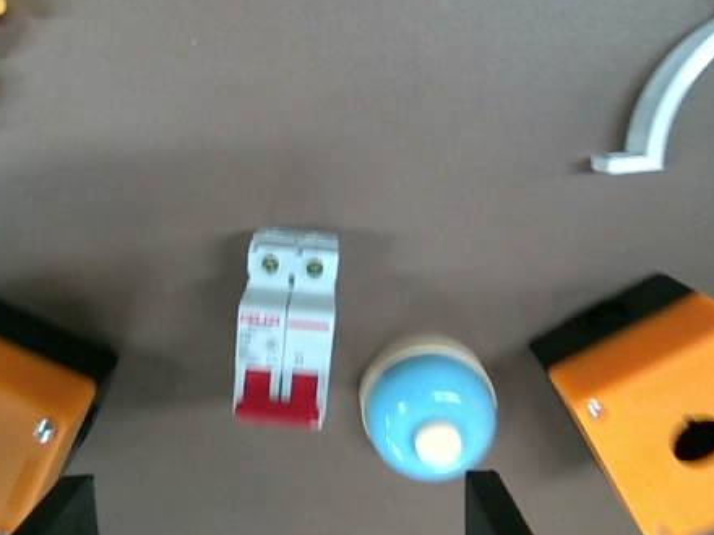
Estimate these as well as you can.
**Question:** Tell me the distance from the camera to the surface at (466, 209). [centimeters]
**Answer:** approximately 28.6 cm

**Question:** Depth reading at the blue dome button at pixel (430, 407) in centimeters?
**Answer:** approximately 27.0 cm

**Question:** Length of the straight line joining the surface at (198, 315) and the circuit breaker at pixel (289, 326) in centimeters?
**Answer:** approximately 8.3 cm

